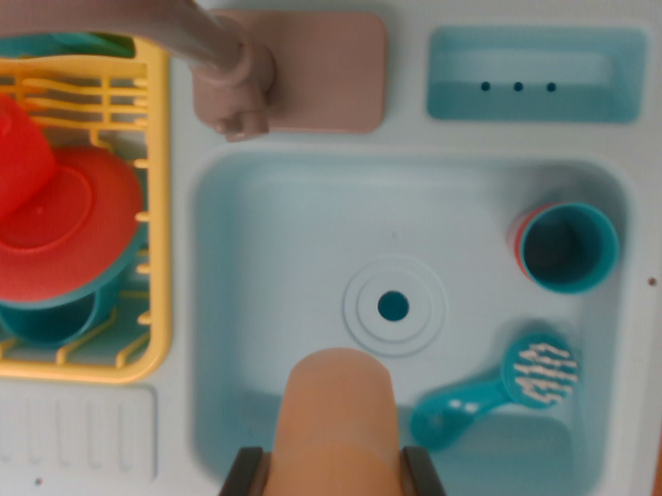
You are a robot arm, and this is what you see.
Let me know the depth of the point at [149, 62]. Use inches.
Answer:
11.3 in
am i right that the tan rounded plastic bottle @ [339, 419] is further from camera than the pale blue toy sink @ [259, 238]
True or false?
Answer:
False
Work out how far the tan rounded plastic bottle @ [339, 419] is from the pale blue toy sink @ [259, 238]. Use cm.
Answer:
24.5 cm
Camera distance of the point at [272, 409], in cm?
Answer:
37.7 cm
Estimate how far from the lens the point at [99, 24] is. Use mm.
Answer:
155 mm
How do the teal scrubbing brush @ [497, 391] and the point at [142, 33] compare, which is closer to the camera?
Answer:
The point at [142, 33]
